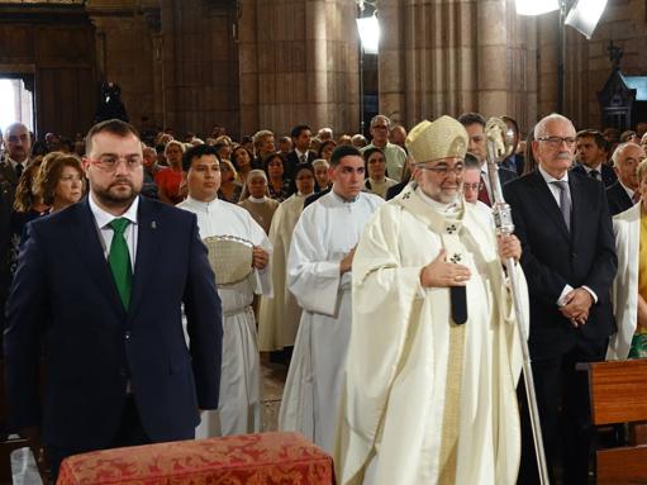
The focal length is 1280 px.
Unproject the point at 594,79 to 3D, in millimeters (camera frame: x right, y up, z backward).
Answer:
(4589, 2767, -21603)

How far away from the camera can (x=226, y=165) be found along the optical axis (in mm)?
10171

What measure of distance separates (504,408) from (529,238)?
1.29 metres

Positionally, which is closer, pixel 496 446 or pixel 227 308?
pixel 496 446

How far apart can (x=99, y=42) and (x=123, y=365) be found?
90.7ft

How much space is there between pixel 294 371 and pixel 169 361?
8.92 ft

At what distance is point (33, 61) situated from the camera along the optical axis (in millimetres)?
31374

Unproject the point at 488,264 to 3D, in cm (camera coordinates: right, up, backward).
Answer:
(70, -9, -543)

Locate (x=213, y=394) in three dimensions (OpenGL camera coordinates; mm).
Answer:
(-402, -555, -4668)

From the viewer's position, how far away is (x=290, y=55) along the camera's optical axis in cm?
1916

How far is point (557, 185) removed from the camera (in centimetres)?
641

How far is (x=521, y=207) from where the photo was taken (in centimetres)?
631

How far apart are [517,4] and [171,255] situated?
31.6ft

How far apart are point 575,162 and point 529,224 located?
5.01 metres

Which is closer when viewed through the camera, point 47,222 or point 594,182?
point 47,222

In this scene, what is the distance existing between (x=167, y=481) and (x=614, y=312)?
4.13 meters

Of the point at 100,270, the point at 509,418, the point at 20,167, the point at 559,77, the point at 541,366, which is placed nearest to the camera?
the point at 100,270

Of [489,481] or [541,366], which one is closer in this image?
[489,481]

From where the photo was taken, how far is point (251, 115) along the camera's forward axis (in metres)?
19.8

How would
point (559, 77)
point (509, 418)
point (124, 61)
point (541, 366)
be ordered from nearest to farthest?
point (509, 418)
point (541, 366)
point (559, 77)
point (124, 61)

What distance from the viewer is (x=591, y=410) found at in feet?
17.1

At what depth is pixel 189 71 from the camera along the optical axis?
84.7 feet

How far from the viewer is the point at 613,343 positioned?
6671 mm
